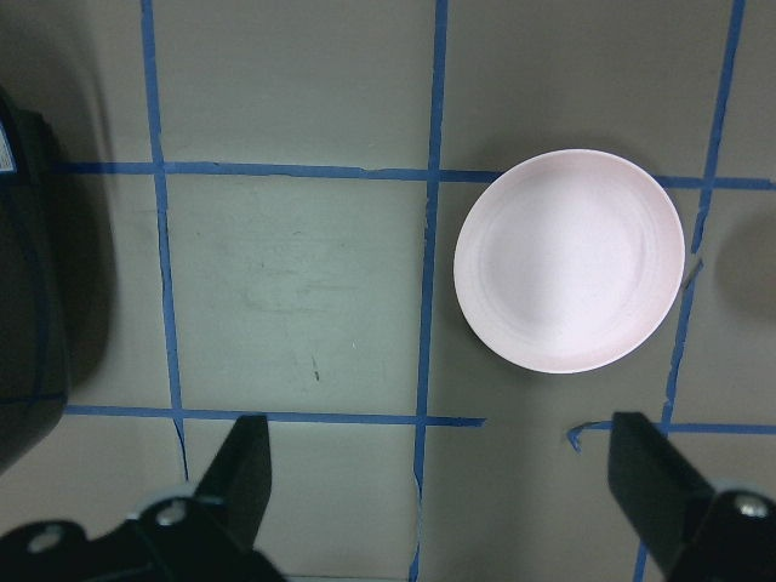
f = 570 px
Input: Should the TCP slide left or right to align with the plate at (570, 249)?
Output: right
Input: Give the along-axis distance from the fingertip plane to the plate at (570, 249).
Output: ~35.6 centimetres
